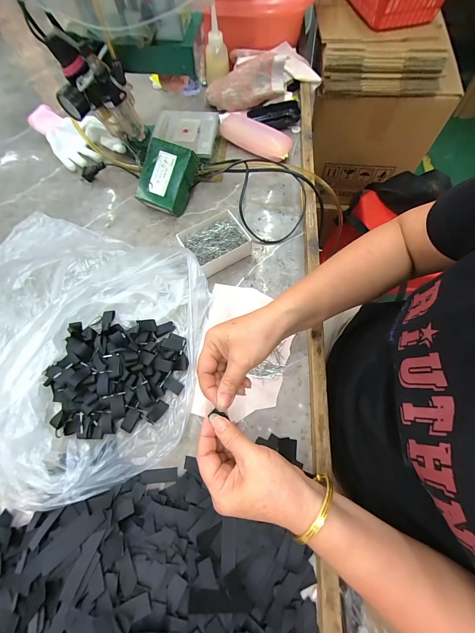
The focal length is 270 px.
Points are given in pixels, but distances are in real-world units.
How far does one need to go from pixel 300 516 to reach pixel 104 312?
0.364 metres

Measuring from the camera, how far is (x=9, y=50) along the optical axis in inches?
29.88

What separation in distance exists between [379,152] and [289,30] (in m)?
0.356

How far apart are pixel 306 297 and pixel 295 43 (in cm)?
65.6

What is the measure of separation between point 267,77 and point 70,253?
50.9cm

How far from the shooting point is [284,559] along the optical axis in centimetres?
30.0

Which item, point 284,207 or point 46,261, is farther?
point 284,207

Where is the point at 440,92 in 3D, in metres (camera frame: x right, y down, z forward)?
(0.442, -0.488, 0.577)

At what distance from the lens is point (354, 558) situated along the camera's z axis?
211mm

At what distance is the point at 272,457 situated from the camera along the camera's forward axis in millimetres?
235

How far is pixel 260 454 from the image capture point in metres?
0.232

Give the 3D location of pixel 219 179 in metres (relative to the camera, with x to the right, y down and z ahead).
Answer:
(-0.035, -0.267, 0.518)

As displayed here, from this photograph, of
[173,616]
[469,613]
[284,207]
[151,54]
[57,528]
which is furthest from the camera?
[284,207]

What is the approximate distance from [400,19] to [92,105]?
646 millimetres

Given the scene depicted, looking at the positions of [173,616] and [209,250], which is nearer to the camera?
[173,616]

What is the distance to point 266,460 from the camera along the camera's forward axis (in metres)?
0.229

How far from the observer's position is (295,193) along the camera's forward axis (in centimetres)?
50.8

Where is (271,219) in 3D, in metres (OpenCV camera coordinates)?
(0.063, -0.179, 0.489)

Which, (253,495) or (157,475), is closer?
(253,495)

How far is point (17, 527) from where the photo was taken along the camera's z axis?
0.318m

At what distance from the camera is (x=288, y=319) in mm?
282

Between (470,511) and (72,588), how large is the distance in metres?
0.348

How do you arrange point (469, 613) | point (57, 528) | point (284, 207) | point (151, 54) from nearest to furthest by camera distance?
point (469, 613), point (57, 528), point (151, 54), point (284, 207)
